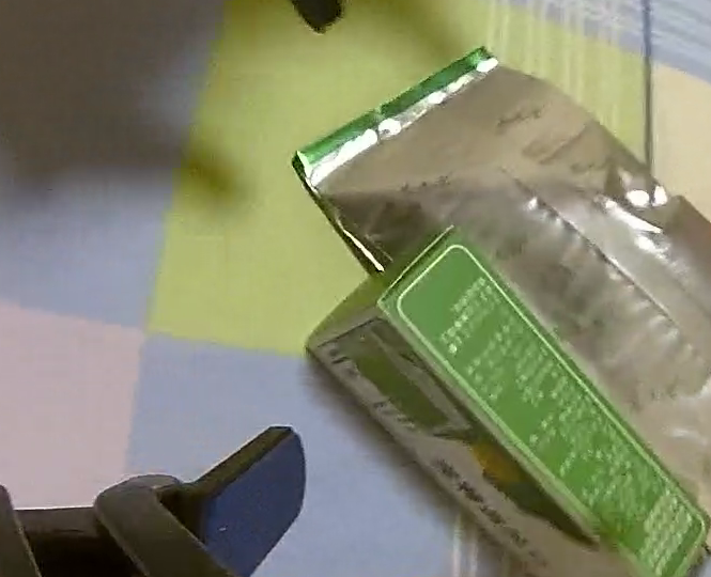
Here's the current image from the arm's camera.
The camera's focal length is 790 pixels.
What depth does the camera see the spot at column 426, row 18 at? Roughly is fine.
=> The spot at column 426, row 18 sits about 252 mm away.
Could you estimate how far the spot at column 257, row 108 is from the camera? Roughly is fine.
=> I'd estimate 222 mm.
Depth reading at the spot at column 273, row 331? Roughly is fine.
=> The spot at column 273, row 331 sits about 209 mm away.
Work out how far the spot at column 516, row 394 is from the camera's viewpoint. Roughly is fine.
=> Depth: 168 mm.
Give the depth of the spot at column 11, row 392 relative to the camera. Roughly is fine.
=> 180 mm, roughly.
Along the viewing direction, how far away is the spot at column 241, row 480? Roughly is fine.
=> Estimated at 112 mm.
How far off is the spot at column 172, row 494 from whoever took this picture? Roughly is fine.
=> Close to 102 mm.
